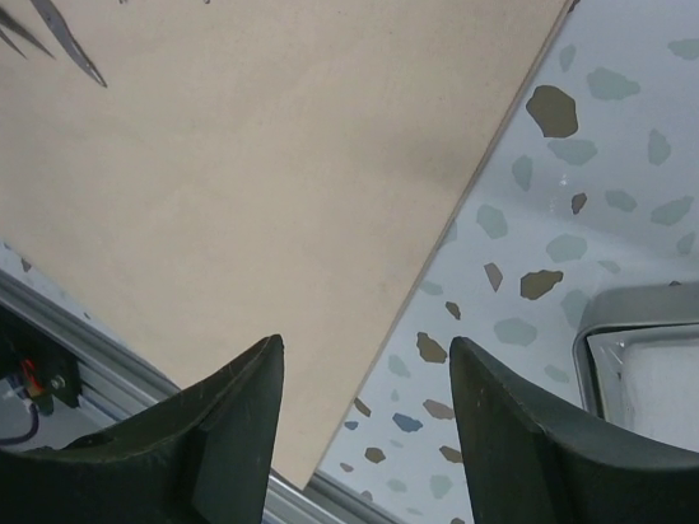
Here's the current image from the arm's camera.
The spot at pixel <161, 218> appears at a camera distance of 32.4 cm.
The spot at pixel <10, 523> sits 4.2 cm from the camera.
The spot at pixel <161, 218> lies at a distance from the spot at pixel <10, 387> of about 41.5 cm.
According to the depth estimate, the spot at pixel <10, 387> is 58.4 cm from the camera.
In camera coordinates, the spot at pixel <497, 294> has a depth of 22.3 cm.
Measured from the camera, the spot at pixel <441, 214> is 22.0 cm away.
